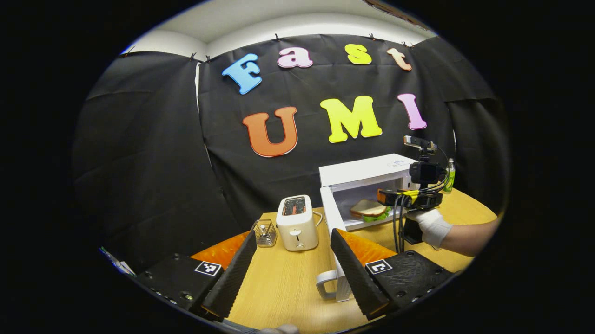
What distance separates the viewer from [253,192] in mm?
838

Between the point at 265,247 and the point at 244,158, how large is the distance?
52.9cm

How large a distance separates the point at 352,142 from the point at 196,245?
1102mm

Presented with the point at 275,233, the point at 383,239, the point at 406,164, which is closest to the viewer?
the point at 383,239

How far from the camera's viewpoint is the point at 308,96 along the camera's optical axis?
747mm

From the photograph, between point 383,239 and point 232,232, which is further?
point 232,232

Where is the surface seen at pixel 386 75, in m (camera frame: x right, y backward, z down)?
(0.623, -0.672, -0.726)

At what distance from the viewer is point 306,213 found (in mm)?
454

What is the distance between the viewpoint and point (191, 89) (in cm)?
60.0

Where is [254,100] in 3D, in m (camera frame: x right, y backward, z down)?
(-0.232, -0.739, -0.442)

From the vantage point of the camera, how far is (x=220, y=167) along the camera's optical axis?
2.546 feet

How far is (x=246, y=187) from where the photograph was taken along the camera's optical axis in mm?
829

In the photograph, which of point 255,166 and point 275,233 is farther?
point 255,166

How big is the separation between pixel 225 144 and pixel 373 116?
0.89 metres

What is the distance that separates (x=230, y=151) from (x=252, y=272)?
0.68m

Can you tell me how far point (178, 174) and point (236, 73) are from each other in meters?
0.74

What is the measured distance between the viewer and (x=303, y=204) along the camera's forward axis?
1.699 feet

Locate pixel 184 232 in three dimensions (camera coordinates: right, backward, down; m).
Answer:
(-0.567, -0.529, 0.367)

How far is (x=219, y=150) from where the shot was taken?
29.71 inches

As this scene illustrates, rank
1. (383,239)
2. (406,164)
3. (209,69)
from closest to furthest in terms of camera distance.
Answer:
1. (383,239)
2. (406,164)
3. (209,69)

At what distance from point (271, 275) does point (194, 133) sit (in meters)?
0.82

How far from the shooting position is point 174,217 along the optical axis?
502mm
